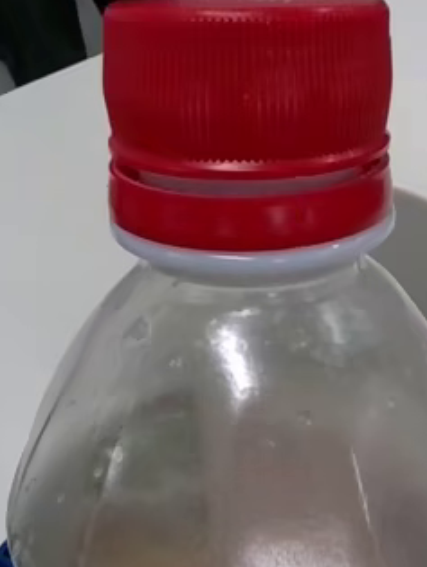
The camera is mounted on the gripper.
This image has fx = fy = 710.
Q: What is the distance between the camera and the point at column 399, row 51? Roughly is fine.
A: 78 centimeters
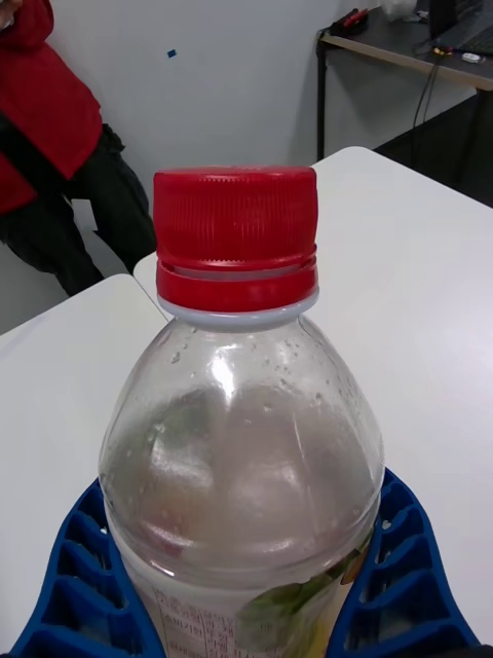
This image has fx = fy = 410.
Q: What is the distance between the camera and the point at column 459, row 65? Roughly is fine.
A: 130 centimeters
